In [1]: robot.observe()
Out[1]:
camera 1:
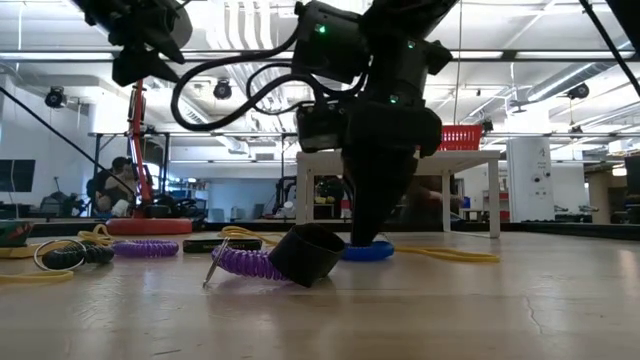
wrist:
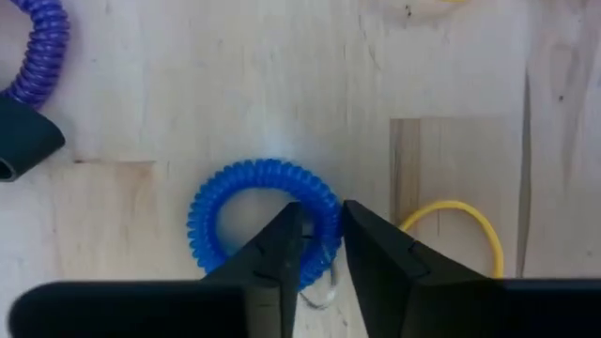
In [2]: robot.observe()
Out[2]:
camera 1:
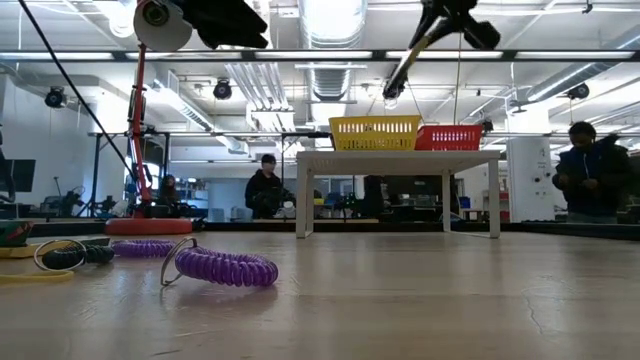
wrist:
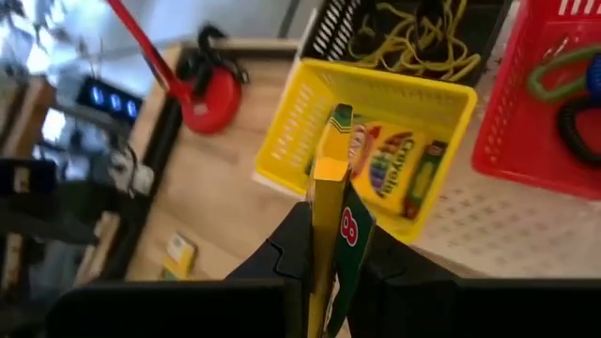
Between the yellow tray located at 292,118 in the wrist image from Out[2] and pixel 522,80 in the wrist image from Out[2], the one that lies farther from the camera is the yellow tray located at 292,118 in the wrist image from Out[2].
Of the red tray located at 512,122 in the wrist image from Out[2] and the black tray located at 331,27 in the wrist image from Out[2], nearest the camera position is the red tray.
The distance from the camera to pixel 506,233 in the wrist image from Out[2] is 21.7 cm.
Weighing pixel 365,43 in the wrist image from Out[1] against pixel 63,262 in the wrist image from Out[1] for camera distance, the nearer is pixel 365,43 in the wrist image from Out[1].
